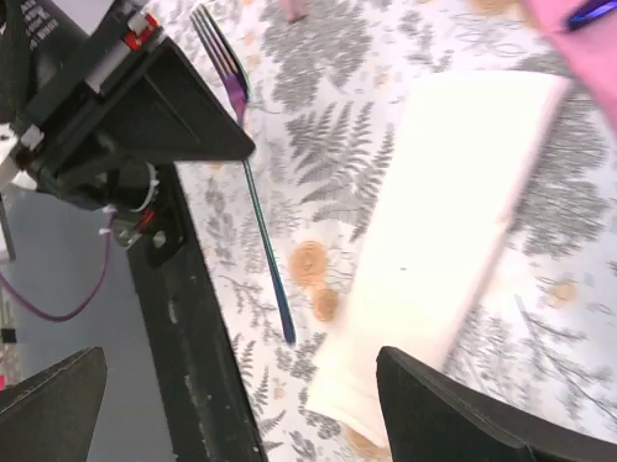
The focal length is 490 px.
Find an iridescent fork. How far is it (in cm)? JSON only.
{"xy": [217, 47], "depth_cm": 28.6}
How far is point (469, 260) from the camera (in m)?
0.297
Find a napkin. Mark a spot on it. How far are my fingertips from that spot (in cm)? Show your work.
Where the fingertips would meet: pixel (239, 359), depth ≈ 14.9 cm
Napkin: pixel (459, 171), depth ≈ 30.0 cm
Ahead = object depth - fingertip depth = 30.0 - 14.9 = 15.1 cm
Right of the fingertips ≈ 13.5 cm
Down from the fingertips ≈ -9.7 cm
Distance = √(ahead² + right² + down²) = √(15.1² + 13.5² + (-9.7)²) = 22.5 cm
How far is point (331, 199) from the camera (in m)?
0.408
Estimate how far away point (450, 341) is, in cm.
31.3
